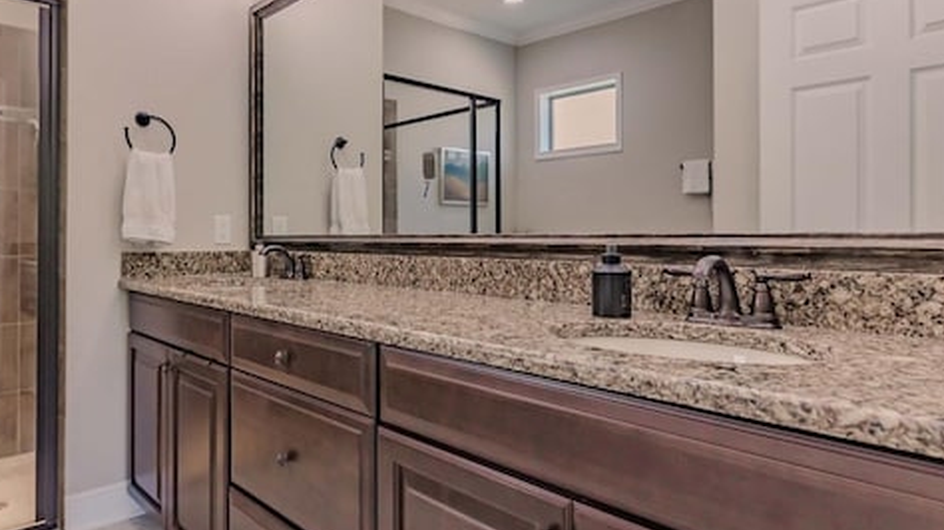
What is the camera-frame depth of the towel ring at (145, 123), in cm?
235.9
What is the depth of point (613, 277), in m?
1.292
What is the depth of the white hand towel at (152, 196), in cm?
229.1
